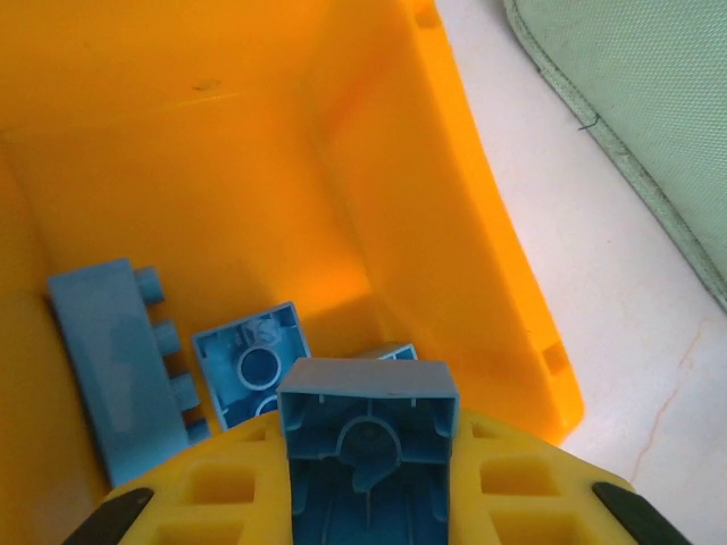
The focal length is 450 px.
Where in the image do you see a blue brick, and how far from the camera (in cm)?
[366,438], 8.0 cm

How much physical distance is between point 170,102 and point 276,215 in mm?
52

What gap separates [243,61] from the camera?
5.77 inches

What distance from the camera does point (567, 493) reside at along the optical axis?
6.1 centimetres

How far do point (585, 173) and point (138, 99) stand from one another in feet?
0.658

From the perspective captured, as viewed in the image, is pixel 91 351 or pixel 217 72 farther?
pixel 217 72

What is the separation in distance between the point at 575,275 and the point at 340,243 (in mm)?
119

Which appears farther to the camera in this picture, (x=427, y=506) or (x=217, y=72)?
(x=217, y=72)

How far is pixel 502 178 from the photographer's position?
20.4 cm

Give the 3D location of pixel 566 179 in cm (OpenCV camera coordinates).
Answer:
(9.9, -4.5, 21.7)

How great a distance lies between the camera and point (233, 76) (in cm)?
15.4

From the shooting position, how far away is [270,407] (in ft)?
0.447

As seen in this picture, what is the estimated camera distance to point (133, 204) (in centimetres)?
14.6

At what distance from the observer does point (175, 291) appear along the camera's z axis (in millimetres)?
148

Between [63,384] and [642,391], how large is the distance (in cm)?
24.2

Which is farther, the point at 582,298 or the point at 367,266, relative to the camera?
the point at 582,298

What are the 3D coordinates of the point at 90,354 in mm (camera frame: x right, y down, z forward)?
(-69, 21, 112)

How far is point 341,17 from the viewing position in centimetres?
12.5
